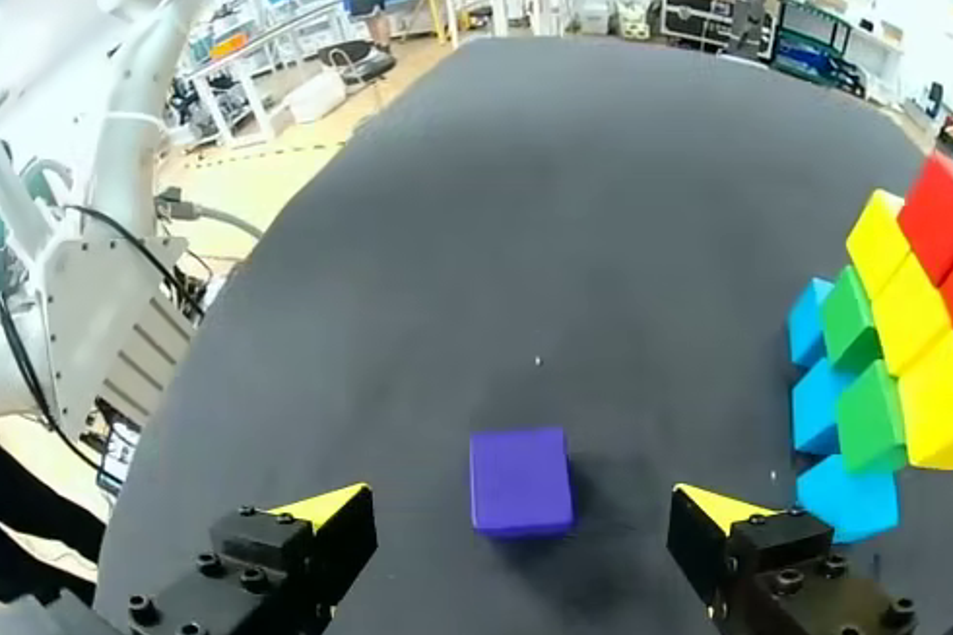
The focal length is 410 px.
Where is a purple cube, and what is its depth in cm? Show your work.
Pixel: (521, 480)
Edges: (470, 488), (569, 480)
Size in pixels = √((569 - 470)² + (488 - 480)²) = 99 px
Actual size ≈ 2.9 cm
Distance = focal length × actual size / size in pixels = 410 × 2.9 / 99 = 12.0 cm
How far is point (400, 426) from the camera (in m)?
0.158
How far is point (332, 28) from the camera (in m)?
2.887
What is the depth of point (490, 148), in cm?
27.2
